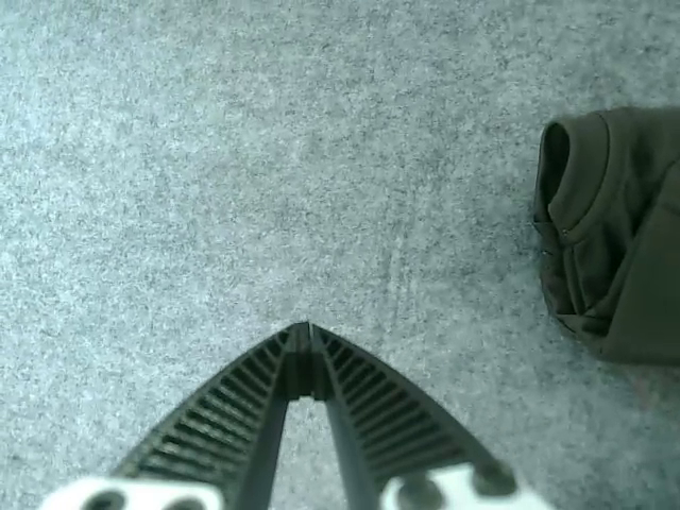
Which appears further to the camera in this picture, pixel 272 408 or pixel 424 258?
pixel 424 258

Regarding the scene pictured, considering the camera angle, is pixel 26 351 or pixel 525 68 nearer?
pixel 525 68

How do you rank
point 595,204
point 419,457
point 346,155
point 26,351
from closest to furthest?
1. point 419,457
2. point 595,204
3. point 346,155
4. point 26,351

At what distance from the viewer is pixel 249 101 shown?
29.7 cm

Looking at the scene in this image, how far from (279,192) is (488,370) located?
0.15 metres

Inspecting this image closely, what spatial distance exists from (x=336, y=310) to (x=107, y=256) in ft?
0.51

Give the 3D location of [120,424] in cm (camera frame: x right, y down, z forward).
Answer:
(-13.2, 10.2, 29.3)

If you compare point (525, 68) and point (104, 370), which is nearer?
point (525, 68)

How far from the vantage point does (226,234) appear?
0.955ft

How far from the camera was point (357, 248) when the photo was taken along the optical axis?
0.27m

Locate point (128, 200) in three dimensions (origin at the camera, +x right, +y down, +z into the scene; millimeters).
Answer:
(-135, -36, 309)

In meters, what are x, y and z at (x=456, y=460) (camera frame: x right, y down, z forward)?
(0.020, 0.034, 0.080)

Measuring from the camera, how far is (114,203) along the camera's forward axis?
311 millimetres

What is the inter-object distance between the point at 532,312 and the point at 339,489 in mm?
139

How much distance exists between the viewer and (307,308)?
0.27 meters

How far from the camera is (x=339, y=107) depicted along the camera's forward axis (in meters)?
0.28

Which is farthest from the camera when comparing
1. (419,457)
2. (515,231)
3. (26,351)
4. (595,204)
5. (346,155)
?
(26,351)

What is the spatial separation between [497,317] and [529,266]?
31 mm

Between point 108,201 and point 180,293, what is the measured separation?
80 mm

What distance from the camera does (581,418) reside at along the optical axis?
23.7 centimetres

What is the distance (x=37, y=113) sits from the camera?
33.3 centimetres

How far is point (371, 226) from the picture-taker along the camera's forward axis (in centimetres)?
27.1

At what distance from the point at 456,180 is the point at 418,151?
27 mm
